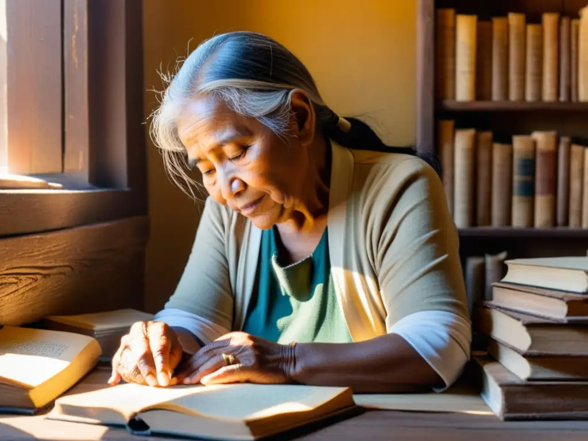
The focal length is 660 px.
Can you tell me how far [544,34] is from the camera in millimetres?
1998

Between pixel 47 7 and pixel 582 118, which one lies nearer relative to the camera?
pixel 47 7

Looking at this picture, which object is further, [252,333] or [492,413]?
[252,333]

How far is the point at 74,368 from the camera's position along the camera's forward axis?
1116mm

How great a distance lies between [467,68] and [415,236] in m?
0.98

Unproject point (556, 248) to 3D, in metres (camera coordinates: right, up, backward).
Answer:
(0.89, -0.10, -2.24)

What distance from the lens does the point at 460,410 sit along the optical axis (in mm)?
935

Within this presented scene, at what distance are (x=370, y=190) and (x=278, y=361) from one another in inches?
16.9

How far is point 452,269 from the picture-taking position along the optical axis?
1.17 metres

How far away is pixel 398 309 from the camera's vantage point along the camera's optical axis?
3.83ft

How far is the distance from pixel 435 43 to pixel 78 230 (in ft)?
3.83

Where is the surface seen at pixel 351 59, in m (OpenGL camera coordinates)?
(0.19, 0.54, -2.23)

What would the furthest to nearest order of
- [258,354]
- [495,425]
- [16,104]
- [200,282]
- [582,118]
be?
[582,118], [16,104], [200,282], [258,354], [495,425]

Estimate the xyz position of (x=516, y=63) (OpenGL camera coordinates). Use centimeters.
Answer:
(67, 48, -200)

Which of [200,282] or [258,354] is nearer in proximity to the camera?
[258,354]

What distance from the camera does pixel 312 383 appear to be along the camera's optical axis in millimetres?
1021

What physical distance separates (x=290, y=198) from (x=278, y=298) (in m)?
0.26

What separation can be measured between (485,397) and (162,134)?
2.59ft

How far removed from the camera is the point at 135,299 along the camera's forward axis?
2037mm

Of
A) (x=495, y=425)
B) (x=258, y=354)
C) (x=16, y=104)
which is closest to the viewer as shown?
(x=495, y=425)

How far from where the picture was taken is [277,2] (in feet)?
7.29

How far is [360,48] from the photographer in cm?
222

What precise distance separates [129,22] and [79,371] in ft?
3.80
